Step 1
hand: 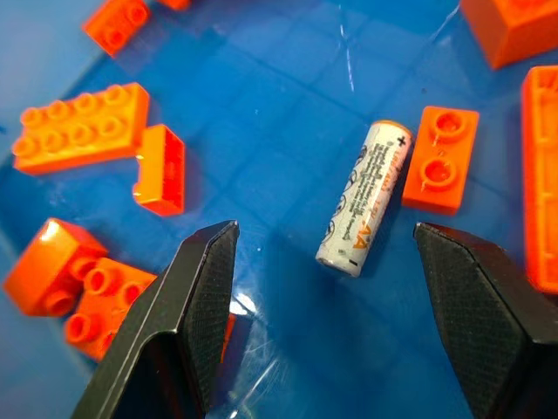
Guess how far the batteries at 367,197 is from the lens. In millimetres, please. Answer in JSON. {"value_mm": 108}
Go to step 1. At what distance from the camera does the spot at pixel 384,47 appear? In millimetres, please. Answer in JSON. {"value_mm": 143}
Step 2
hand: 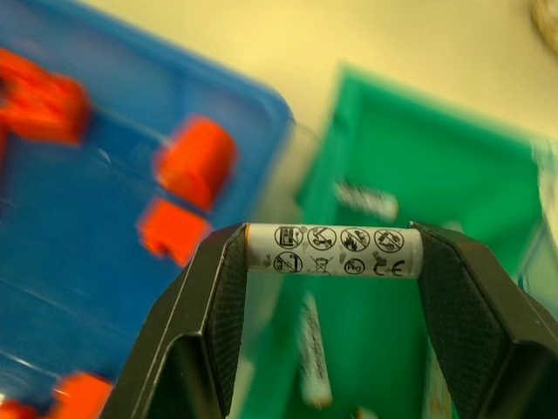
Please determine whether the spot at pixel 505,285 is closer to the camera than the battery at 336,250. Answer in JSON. {"value": true}
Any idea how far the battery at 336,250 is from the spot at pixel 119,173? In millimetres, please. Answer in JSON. {"value_mm": 161}
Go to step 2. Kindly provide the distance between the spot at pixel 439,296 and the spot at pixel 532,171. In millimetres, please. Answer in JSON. {"value_mm": 132}
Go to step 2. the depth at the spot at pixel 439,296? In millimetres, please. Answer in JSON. {"value_mm": 77}
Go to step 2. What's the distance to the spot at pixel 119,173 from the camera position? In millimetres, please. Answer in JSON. {"value_mm": 205}
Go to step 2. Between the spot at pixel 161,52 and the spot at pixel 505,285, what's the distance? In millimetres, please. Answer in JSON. {"value_mm": 181}
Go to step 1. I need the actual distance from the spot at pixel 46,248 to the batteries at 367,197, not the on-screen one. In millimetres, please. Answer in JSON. {"value_mm": 116}
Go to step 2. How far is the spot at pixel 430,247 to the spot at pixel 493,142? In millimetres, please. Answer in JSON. {"value_mm": 111}
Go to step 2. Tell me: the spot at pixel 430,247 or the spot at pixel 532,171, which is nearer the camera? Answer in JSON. {"value": "spot at pixel 430,247"}
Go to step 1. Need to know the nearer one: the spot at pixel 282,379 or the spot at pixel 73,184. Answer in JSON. {"value": "spot at pixel 282,379"}
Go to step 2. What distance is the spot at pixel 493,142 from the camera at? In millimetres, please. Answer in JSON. {"value_mm": 164}
